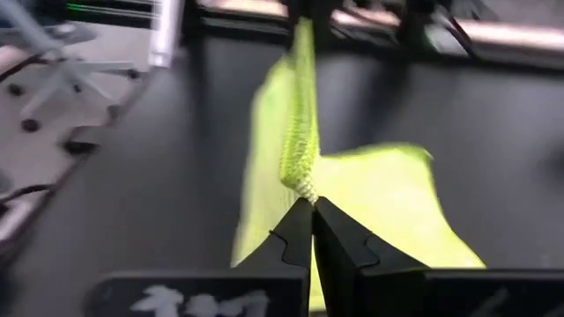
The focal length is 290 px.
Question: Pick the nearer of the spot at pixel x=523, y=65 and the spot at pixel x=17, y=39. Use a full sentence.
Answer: Of the two, the spot at pixel x=523, y=65 and the spot at pixel x=17, y=39, the one nearest the camera is the spot at pixel x=523, y=65.

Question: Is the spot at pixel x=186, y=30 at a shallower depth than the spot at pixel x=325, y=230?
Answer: no

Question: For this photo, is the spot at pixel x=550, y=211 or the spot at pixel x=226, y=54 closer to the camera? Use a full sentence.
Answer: Of the spot at pixel x=550, y=211 and the spot at pixel x=226, y=54, the one in front from the camera's view is the spot at pixel x=550, y=211.

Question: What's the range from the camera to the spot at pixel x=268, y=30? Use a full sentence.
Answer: Measured from the camera, the spot at pixel x=268, y=30 is 455 millimetres away.

